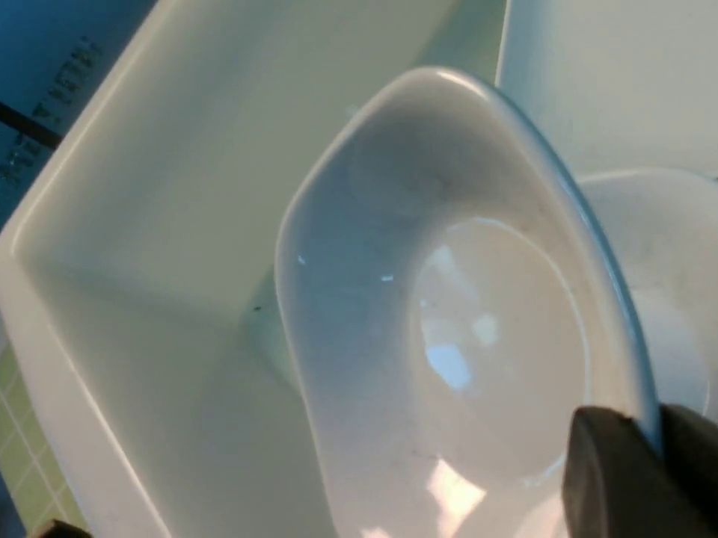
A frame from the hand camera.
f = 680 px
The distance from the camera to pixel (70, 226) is 14 inches.
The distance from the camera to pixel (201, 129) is 15 inches.
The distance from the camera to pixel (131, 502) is 9 inches.
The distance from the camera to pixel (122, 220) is 14 inches.
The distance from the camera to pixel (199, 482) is 10 inches.
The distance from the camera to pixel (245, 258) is 16 inches.
